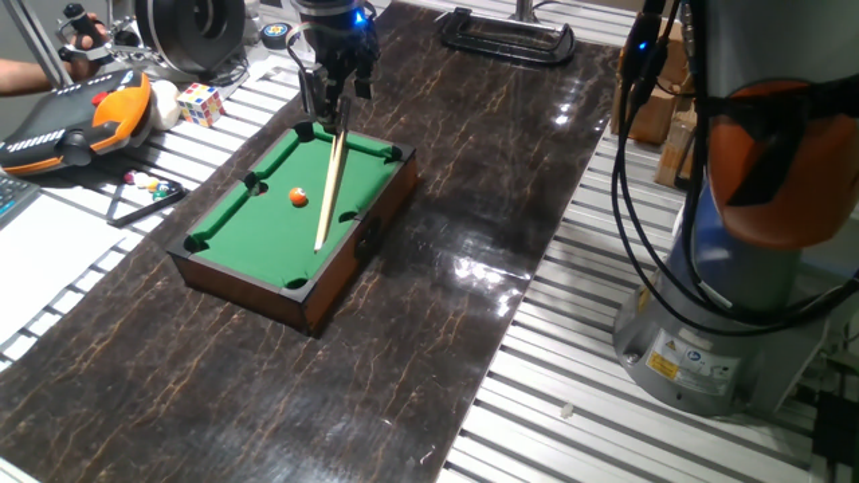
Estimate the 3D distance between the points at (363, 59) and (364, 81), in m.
0.051
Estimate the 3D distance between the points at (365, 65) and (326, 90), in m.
0.073
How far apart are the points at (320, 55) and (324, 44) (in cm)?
1.7
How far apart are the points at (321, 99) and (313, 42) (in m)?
0.066
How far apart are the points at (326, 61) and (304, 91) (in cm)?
4.6
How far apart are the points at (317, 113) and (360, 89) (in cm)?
12.4
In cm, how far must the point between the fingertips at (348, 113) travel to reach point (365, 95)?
4.3
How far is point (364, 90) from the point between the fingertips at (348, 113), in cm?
4.4
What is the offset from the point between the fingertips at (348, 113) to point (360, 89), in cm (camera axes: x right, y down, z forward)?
1.4, -3.7, 1.9
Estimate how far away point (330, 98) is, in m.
0.763
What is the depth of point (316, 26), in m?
0.706
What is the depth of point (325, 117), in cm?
77.8
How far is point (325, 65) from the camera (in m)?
0.737
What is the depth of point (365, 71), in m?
0.830
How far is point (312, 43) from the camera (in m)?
0.728
